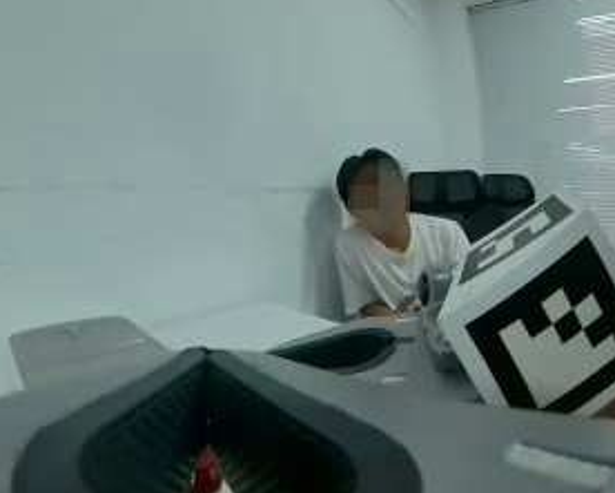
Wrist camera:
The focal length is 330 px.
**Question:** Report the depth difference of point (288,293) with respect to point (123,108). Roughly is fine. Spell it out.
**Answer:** Five hundred seven millimetres

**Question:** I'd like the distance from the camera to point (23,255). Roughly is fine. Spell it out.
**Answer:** Four hundred forty-one millimetres

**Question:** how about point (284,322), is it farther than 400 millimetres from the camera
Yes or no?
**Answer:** Yes

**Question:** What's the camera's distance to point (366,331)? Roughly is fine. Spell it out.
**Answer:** Two hundred three millimetres

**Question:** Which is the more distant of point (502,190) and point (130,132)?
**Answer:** Point (502,190)

